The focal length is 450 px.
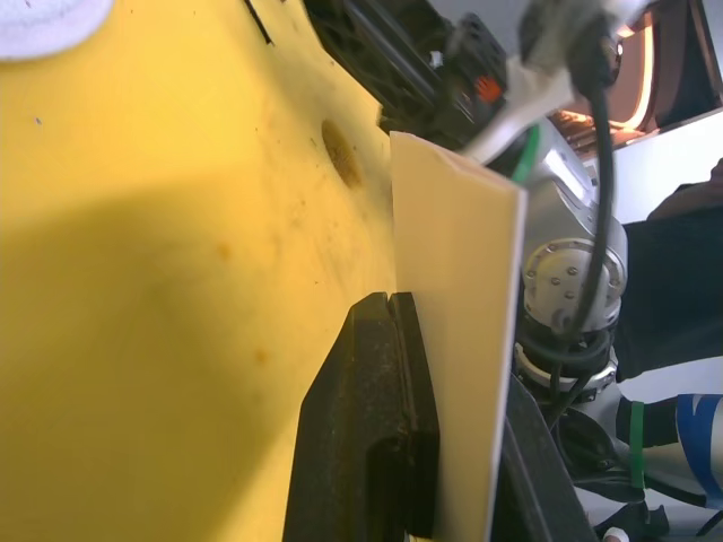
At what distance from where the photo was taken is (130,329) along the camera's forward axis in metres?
0.11

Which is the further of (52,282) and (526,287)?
(526,287)

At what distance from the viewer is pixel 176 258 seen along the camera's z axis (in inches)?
4.94

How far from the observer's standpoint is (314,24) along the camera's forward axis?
0.649ft

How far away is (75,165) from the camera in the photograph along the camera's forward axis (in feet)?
0.34

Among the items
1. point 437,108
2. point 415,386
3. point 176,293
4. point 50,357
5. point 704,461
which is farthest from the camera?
point 704,461

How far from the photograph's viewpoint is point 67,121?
107 mm

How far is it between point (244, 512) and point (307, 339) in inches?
2.62

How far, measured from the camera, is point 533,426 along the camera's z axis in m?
0.06

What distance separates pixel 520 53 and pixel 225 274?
15.7 centimetres

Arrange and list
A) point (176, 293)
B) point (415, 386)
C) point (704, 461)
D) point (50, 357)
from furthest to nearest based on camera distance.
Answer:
point (704, 461) → point (176, 293) → point (50, 357) → point (415, 386)

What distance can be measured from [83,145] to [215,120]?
0.193 feet

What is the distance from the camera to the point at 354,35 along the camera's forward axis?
0.19 m

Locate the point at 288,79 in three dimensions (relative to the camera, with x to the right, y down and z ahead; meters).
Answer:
(-0.036, -0.098, 0.222)

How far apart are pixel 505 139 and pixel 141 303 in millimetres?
171

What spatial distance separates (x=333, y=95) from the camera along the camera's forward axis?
0.899 ft

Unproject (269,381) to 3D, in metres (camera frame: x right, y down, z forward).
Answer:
(-0.030, 0.035, 0.147)

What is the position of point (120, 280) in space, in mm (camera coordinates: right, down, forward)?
(-58, 1, 107)

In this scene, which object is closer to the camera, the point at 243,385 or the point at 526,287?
the point at 243,385

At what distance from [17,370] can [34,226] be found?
0.03 meters

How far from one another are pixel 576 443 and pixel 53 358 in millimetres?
300

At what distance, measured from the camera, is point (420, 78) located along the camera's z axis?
0.642ft

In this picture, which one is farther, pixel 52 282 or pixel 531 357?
pixel 531 357
